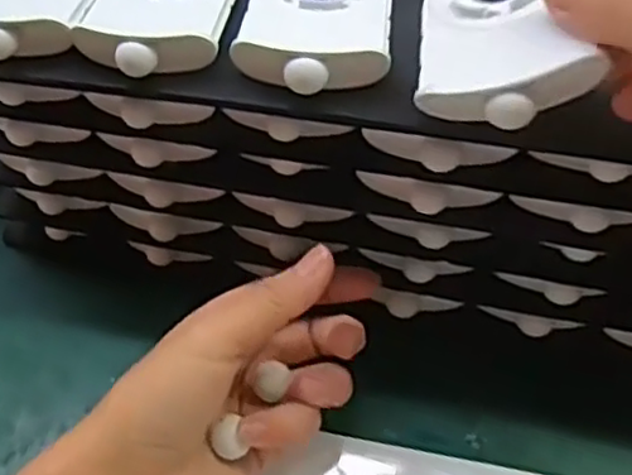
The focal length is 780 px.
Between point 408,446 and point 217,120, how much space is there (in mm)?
165

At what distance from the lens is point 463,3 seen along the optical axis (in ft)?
0.94

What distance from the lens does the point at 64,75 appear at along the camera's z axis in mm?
301

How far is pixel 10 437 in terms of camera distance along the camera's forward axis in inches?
13.77

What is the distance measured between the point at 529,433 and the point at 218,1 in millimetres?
228

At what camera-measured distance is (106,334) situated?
382 mm

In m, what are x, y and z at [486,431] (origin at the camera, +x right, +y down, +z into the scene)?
(0.072, 0.083, 0.364)

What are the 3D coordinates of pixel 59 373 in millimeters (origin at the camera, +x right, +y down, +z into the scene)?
(-123, 64, 367)

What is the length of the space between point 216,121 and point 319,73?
0.07 meters

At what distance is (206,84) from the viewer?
304mm

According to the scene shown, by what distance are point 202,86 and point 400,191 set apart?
91mm

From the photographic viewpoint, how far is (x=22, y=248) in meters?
0.41

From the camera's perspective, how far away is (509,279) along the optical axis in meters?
0.37

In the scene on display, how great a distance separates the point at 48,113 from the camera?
32.7 cm

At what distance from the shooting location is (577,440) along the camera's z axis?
0.36 metres

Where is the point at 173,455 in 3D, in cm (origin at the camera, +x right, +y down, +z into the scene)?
(-5.3, 7.8, 28.7)

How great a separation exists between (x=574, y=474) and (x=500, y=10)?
198 mm
